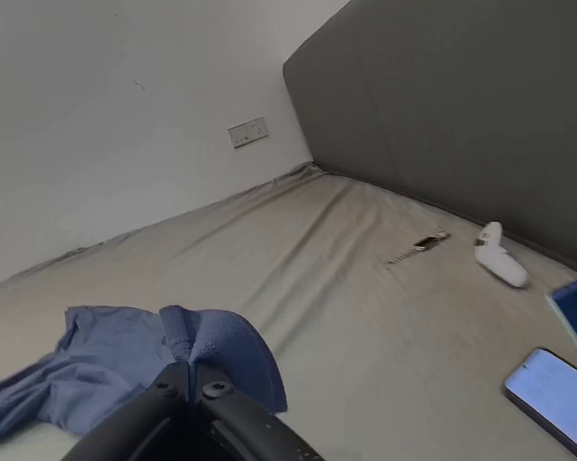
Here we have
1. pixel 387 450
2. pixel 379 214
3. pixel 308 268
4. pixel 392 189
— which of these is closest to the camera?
pixel 387 450

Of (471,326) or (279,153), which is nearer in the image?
(471,326)

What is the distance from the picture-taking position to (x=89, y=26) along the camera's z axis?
1.076m

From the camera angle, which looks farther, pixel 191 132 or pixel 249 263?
pixel 191 132

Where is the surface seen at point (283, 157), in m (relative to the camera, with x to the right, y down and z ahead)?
(-0.015, -0.348, 1.501)

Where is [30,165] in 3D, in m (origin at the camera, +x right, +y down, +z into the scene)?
(-1.247, -0.336, 1.171)

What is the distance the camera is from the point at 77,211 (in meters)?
1.305

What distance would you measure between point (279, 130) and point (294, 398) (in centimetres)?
130.2

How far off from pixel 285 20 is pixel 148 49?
0.632 meters

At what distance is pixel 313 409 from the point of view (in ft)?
1.061

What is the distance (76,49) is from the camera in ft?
3.581

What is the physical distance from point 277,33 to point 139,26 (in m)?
0.645

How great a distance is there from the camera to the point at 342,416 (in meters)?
0.305

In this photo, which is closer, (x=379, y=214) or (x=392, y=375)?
(x=392, y=375)

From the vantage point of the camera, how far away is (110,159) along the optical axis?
1286 mm

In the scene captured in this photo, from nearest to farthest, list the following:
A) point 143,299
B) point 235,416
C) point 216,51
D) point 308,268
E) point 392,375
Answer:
point 235,416 → point 392,375 → point 308,268 → point 143,299 → point 216,51

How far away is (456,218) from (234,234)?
0.608 metres

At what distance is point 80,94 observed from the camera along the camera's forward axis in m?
1.161

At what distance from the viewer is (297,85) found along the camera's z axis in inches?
48.48

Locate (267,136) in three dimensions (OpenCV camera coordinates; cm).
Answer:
(-8.6, -44.2, 145.3)

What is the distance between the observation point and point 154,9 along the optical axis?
3.757 feet

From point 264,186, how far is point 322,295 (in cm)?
98.2

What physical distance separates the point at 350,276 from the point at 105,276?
30.97 inches
